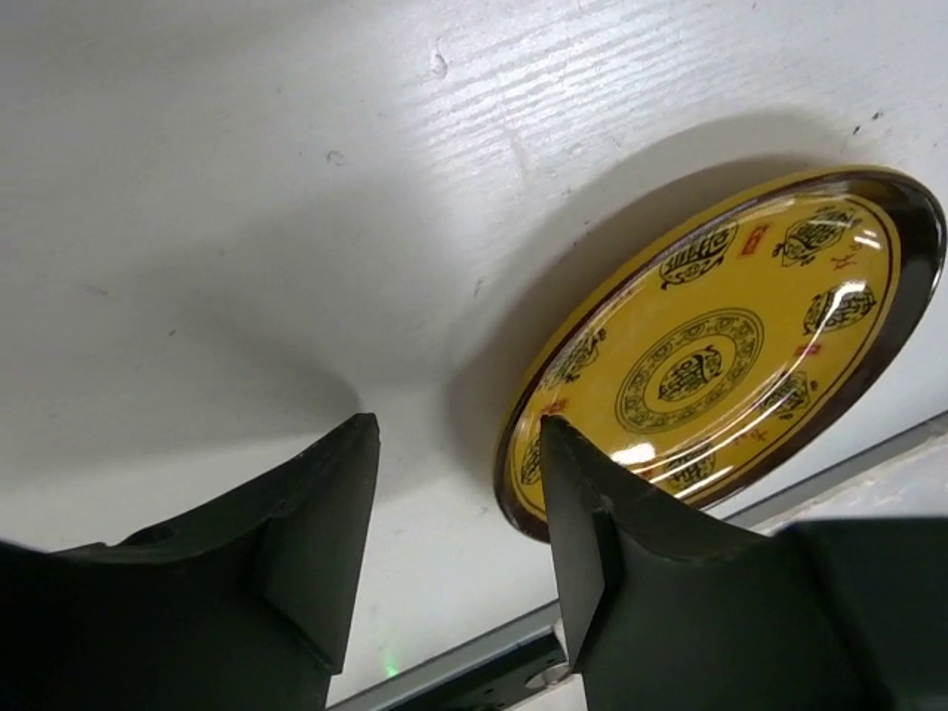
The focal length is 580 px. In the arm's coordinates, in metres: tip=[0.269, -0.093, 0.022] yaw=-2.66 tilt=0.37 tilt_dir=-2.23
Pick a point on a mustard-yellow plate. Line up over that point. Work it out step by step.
Mustard-yellow plate: at (722, 348)
Going straight down, the gripper lands at: (442, 396)
Error right in the image ≈ 0.092 m
Error up in the image ≈ -0.010 m (measured parallel to the ground, though from here the point appears above the landing spot)
Image right, in the arm's axes = (cos(yaw), sin(yaw)) = (cos(-2.66), sin(-2.66)) = (-0.886, -0.463)
Image up, in the arm's axes = (-sin(yaw), cos(yaw)) = (0.463, -0.886)
Move = error right × image right + error up × image up = 0.092 × (-0.886, -0.463) + (-0.010) × (0.463, -0.886) = (-0.086, -0.034) m
Target = tip + move = (0.269, -0.093) + (-0.086, -0.034) = (0.183, -0.127) m
Length of the move = √((-0.086)² + (-0.034)²) = 0.092 m
Lined up before moving (within 0.02 m)? 0.092 ≥ 0.02, so no
